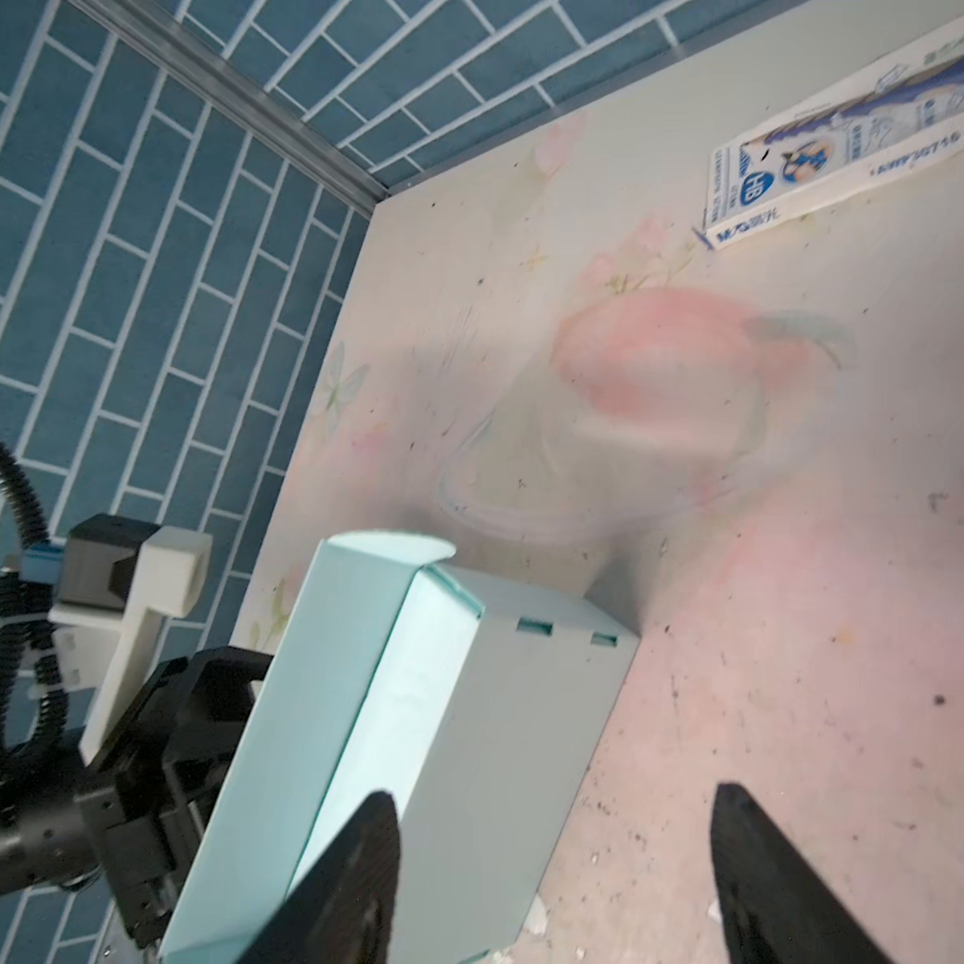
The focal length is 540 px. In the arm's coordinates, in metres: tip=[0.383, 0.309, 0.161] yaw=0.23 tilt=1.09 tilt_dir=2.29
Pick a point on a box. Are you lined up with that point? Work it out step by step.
Box: pixel (429, 709)
Where the gripper would land if lowered vertically: (815, 791)
Offset right in the picture ≈ -0.100 m
Offset up in the picture ≈ 0.025 m
Picture right, in the arm's axes = (cos(yaw), sin(yaw)) = (cos(0.23), sin(0.23)) = (0.974, 0.228)
Picture up, in the arm's axes = (-sin(yaw), cos(yaw)) = (-0.228, 0.974)
Move = offset right × picture right + offset up × picture up = -0.100 × (0.974, 0.228) + 0.025 × (-0.228, 0.974) = (-0.103, 0.002) m
Goal = tip + move = (0.383, 0.309) + (-0.103, 0.002) = (0.280, 0.311) m
Distance to move = √((-0.103)² + 0.002²) = 0.103 m
Lined up (within 0.02 m)? 0.103 ≥ 0.02, so no
